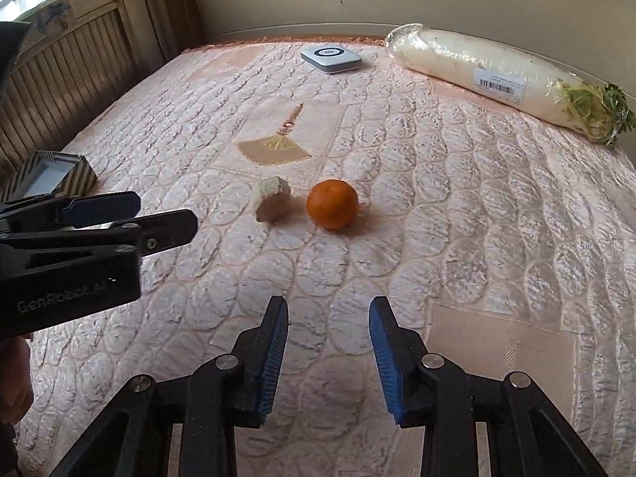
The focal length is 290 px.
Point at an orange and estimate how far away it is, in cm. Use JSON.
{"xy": [333, 201], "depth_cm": 17.4}
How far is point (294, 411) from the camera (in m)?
0.12
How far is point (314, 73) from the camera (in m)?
0.35
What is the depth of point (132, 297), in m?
0.09
